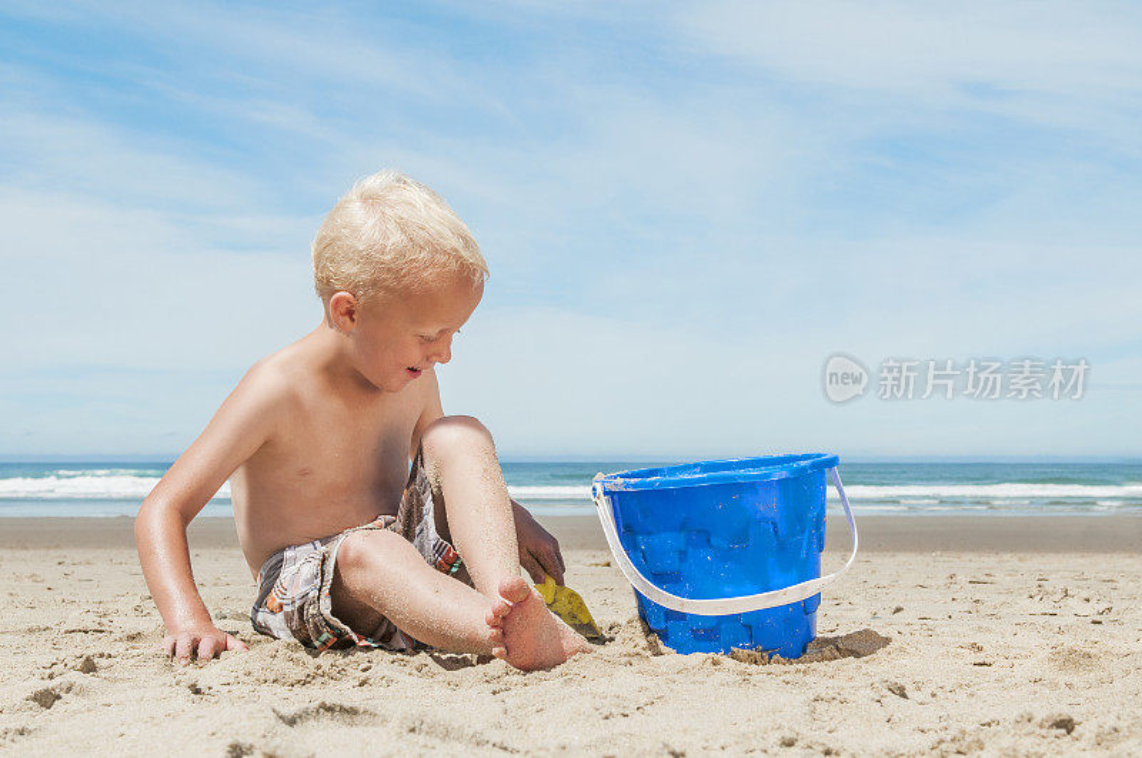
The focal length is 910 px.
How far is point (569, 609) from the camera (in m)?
2.61
